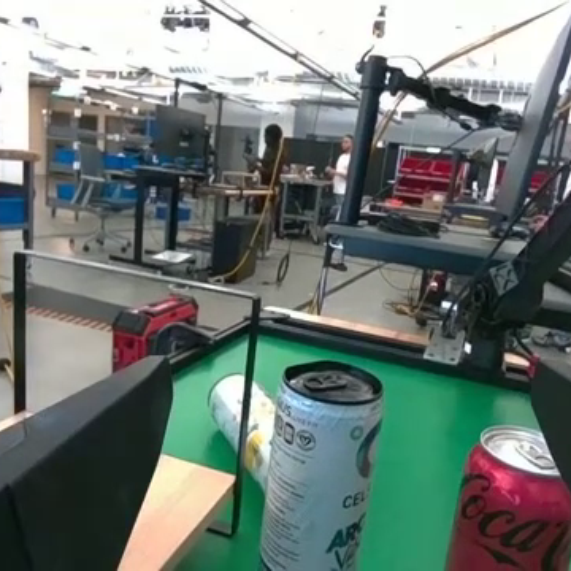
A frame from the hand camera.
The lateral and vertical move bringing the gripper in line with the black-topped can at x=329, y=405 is 0 mm to the left and 81 mm down.
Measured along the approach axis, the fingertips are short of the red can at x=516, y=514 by 111 mm.
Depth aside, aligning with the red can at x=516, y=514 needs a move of 97 mm to the right and 142 mm down.
